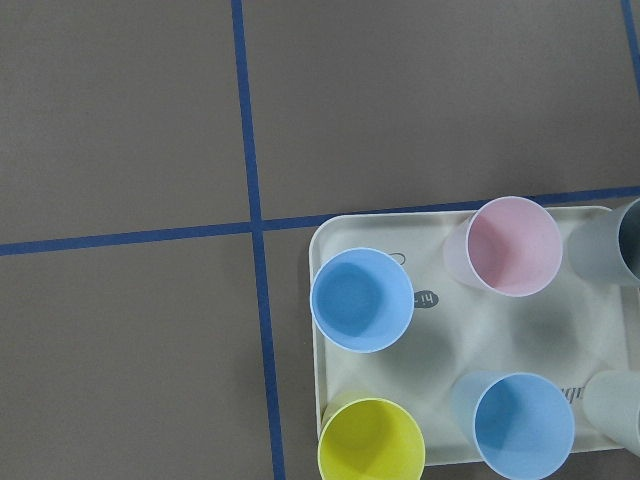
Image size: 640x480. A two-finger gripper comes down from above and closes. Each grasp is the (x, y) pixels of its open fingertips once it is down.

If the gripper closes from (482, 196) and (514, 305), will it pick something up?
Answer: Yes

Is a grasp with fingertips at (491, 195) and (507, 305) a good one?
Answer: Yes

